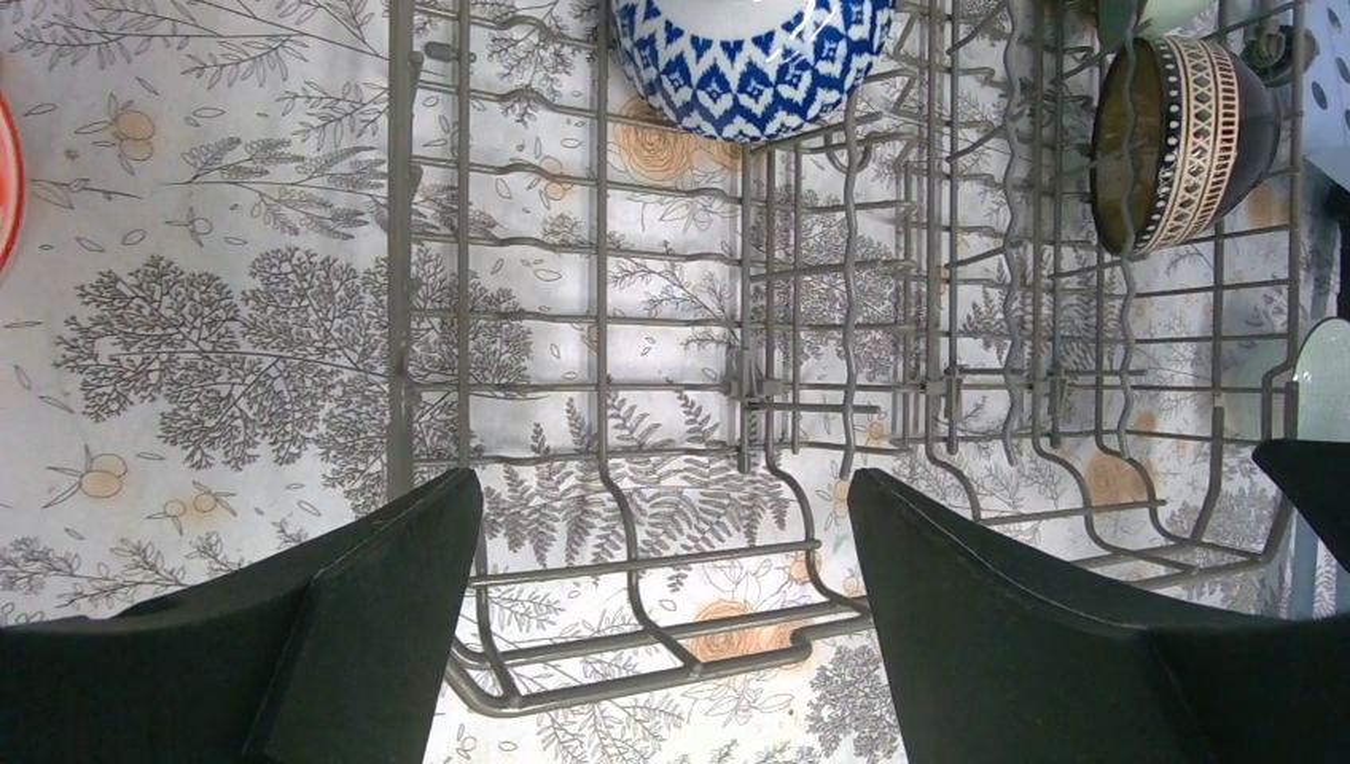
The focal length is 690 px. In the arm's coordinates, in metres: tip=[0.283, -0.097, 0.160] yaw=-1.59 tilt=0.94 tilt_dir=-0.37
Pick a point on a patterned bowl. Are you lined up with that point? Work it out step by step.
Patterned bowl: pixel (1197, 159)
Where the gripper would land, going straight down: (517, 428)
Offset right in the picture ~ 0.292 m
Offset up in the picture ~ 0.125 m
Picture right, in the arm's axes = (cos(yaw), sin(yaw)) = (cos(-1.59), sin(-1.59)) = (-0.019, -1.000)
Picture up, in the arm's axes = (-sin(yaw), cos(yaw)) = (1.000, -0.019)
Move = offset right * picture right + offset up * picture up = 0.292 * (-0.019, -1.000) + 0.125 * (1.000, -0.019) = (0.119, -0.294) m
Target = tip + move = (0.283, -0.097) + (0.119, -0.294) = (0.402, -0.391) m
Distance to move = sqrt(0.119**2 + (-0.294)**2) = 0.317 m
Lined up (within 0.02 m)? 0.317 >= 0.02, so no
